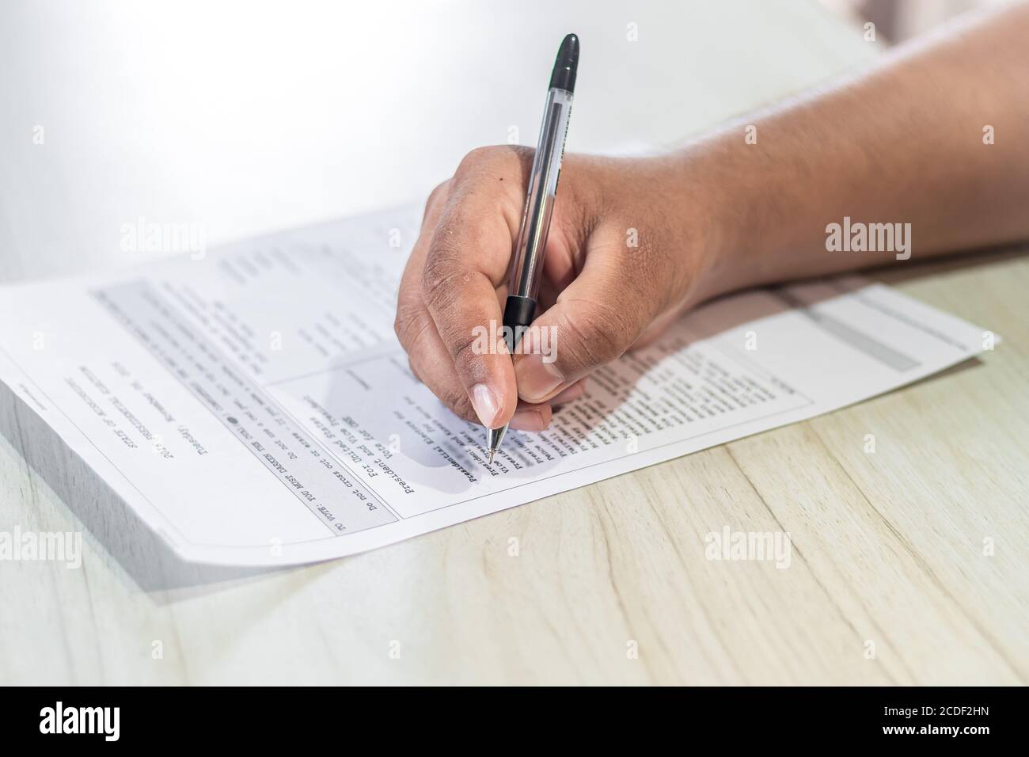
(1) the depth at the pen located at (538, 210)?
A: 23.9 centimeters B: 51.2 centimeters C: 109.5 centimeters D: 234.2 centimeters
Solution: B
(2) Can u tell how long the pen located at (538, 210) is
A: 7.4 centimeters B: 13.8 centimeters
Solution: B
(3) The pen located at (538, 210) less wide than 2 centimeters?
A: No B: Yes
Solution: B
